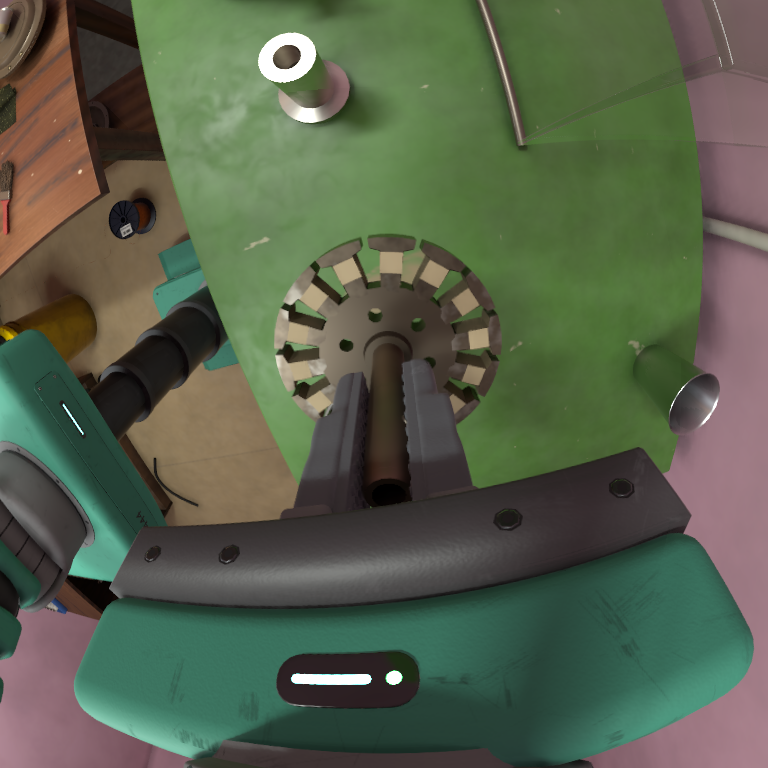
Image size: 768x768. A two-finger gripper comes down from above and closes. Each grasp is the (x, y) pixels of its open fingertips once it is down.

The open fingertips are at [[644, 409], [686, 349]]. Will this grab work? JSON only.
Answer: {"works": true}

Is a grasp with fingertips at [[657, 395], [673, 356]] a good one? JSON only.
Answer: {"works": false, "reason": "finger_hits_object"}

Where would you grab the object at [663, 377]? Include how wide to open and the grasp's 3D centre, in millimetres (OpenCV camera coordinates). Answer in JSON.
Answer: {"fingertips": [[644, 412], [691, 348]], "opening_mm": 85, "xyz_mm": [292, -3, 312]}

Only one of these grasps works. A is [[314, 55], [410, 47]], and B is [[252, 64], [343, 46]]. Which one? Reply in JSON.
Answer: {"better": "B", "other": "finger_hits_object"}

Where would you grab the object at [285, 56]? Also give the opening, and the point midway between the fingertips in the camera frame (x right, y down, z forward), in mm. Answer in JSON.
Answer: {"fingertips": [[268, 100], [337, 53]], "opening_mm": 58, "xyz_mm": [-55, -207, 192]}

